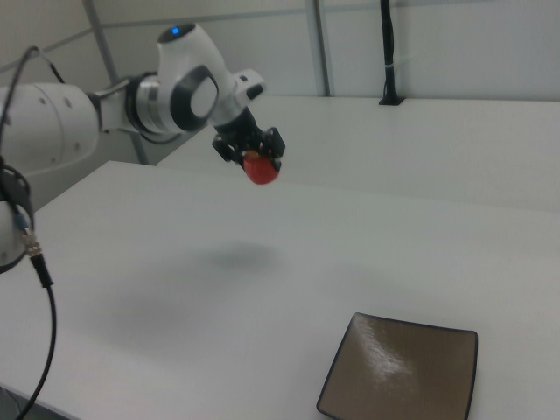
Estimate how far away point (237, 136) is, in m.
0.99
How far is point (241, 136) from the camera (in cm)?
99.6
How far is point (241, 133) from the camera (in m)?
0.99
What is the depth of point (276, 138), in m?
1.03
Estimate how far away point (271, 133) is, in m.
1.01
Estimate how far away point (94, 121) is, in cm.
68.0
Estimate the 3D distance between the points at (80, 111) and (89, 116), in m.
0.01
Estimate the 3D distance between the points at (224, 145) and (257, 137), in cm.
8.9
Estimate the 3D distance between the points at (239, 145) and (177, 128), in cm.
21.0
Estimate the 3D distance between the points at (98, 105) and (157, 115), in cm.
9.1
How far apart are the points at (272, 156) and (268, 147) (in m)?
0.02
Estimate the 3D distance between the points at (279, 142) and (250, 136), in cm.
5.8
